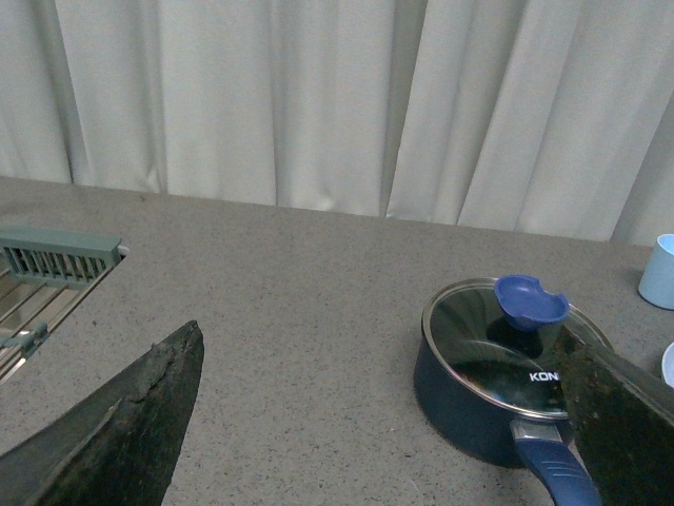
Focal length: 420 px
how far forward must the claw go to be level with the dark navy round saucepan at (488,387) About 0.156 metres
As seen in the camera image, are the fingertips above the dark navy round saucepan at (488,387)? Yes
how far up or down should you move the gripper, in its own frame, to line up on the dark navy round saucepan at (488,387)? 0.186 metres down
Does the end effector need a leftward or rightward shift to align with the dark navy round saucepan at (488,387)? Right
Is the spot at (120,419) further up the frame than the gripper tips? No
